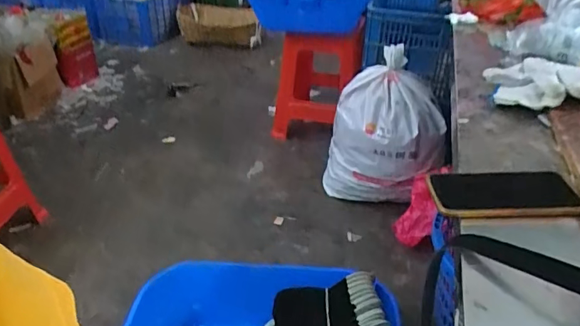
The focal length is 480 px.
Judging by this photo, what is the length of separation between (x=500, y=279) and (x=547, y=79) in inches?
16.35

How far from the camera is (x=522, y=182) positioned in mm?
591

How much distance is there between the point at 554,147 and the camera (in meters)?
0.635

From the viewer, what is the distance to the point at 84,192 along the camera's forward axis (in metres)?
1.780

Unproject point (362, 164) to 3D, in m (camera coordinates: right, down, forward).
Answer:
(0.250, 0.005, 1.643)

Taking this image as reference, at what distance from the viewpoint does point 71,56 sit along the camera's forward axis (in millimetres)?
2436

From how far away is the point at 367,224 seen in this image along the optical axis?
5.246 feet

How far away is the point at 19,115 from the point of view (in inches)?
84.68

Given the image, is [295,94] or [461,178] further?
[295,94]

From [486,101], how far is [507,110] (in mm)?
37

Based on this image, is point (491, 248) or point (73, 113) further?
point (73, 113)

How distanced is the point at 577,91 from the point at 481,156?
19.1 centimetres

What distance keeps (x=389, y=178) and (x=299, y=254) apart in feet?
1.320

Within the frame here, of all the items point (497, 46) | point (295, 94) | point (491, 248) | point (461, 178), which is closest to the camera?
point (491, 248)

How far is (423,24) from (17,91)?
5.746ft

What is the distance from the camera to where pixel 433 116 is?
5.227ft

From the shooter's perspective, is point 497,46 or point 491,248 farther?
point 497,46

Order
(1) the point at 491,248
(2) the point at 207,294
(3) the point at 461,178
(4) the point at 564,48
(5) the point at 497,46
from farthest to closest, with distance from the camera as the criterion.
(2) the point at 207,294 > (5) the point at 497,46 > (4) the point at 564,48 > (3) the point at 461,178 > (1) the point at 491,248

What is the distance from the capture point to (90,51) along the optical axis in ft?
8.143

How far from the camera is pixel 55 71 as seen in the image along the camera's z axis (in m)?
2.346

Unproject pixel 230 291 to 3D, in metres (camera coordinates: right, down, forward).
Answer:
(-0.149, 0.321, 1.188)

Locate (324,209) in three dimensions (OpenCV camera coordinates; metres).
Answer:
(0.124, 0.164, 1.696)

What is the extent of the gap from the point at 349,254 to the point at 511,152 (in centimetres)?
91.3
